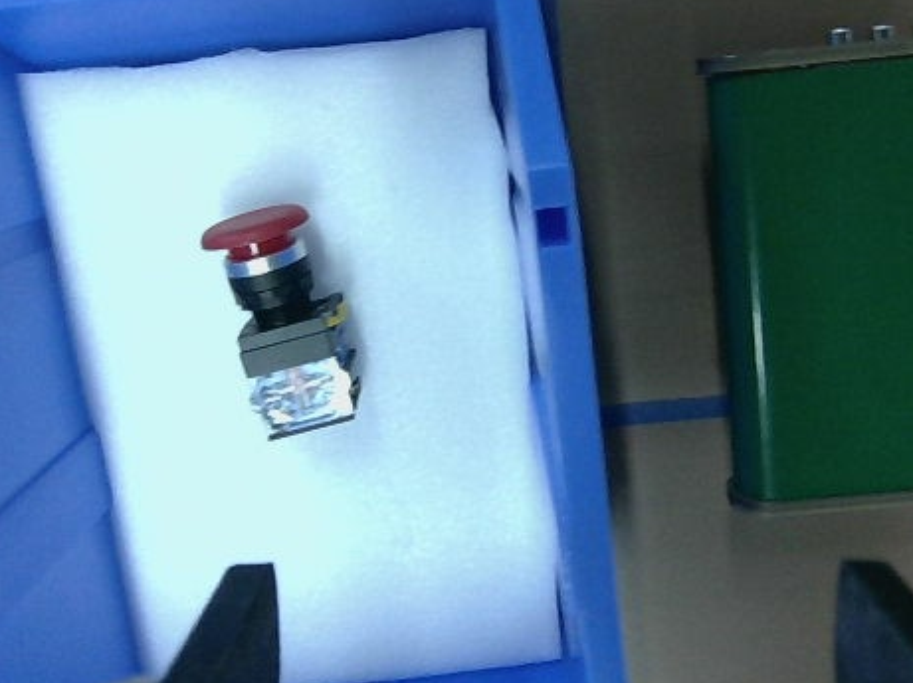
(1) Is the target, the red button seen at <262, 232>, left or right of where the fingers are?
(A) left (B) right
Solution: A
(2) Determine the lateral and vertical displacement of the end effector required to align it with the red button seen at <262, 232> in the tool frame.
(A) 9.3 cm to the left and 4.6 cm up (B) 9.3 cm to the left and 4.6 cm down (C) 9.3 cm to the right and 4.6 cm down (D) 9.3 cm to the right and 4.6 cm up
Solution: A
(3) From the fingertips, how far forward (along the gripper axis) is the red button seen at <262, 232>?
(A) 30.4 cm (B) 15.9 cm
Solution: B
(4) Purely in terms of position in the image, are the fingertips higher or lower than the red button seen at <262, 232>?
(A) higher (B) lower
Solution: B
